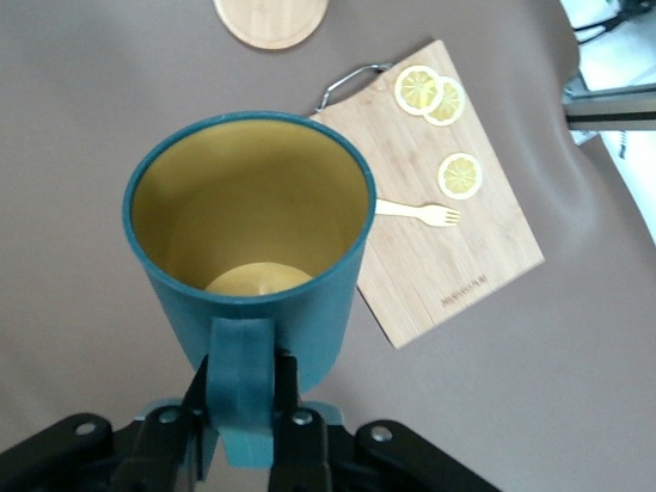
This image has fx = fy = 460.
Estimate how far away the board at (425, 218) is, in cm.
62.2
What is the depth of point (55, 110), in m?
0.544
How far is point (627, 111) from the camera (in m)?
0.503
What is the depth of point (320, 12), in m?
0.546
